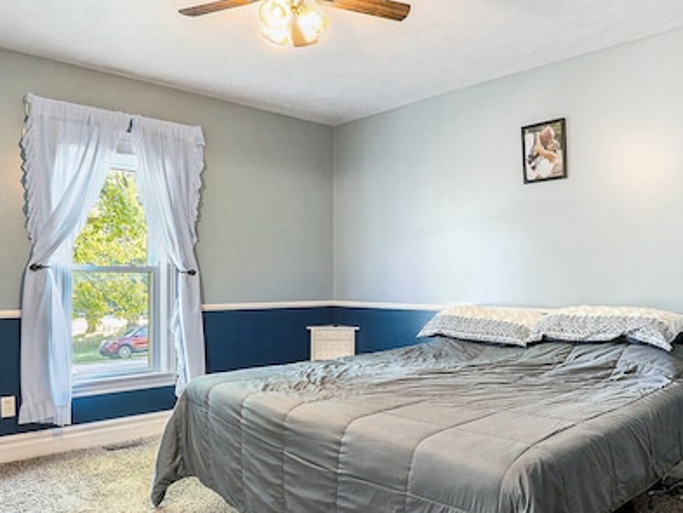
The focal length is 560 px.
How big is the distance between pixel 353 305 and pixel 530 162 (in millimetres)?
1999

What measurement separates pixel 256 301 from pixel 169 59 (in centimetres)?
189

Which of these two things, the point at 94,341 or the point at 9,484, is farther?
the point at 94,341

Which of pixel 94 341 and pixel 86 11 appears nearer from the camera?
pixel 86 11

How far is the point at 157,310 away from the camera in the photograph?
4.14 meters

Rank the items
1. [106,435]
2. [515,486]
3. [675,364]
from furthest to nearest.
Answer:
[106,435] → [675,364] → [515,486]

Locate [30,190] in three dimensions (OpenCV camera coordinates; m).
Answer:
(-1.88, -0.40, 3.54)

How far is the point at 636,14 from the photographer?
2.90m

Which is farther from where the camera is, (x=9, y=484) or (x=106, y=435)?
(x=106, y=435)

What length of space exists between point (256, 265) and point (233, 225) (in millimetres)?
373

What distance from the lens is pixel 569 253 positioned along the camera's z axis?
344cm

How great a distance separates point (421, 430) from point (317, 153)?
367 cm

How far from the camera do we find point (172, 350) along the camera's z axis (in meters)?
4.12

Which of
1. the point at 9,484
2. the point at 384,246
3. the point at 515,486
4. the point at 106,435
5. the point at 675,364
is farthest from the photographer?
the point at 384,246

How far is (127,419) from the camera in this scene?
3.87m

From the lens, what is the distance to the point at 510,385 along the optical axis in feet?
7.90

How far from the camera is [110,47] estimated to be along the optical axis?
137 inches

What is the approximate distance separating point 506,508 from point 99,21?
123 inches

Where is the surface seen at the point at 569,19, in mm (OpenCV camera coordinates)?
(1239, -1277, 2984)

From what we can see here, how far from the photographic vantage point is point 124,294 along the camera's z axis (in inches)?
158

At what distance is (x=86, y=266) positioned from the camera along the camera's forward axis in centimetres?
380

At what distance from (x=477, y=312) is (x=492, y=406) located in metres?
1.57

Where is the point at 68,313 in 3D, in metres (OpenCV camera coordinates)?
(-1.72, 0.37, 3.62)
